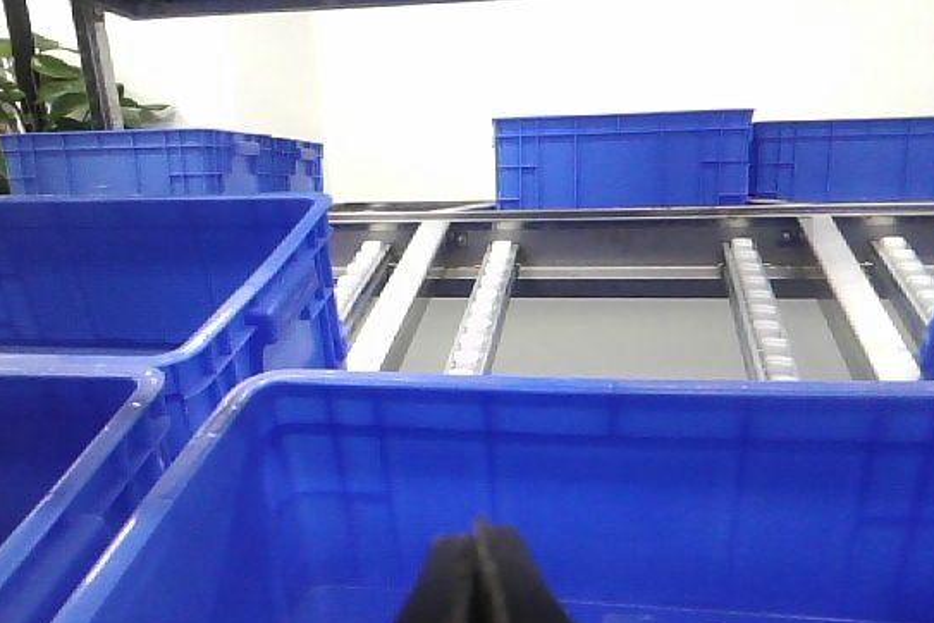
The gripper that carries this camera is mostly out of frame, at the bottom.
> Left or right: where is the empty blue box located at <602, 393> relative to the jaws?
Right, I think.
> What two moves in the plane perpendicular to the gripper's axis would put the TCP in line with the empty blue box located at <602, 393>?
It's 0.072 meters to the right and 0.104 meters down in the gripper's frame.
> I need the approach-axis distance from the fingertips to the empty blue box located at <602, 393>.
Estimated 0.325 meters.
